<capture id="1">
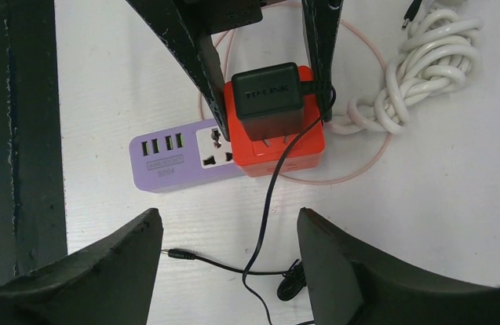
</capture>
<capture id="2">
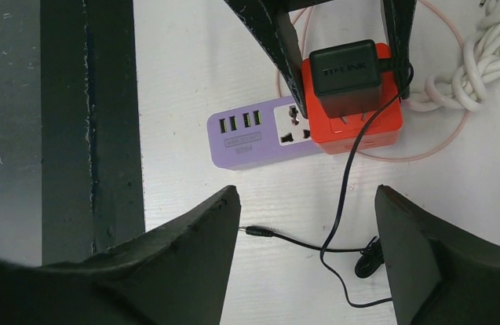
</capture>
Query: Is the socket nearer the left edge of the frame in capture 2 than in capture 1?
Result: No
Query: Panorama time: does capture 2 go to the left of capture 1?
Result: Yes
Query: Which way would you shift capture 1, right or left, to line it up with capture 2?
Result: Right
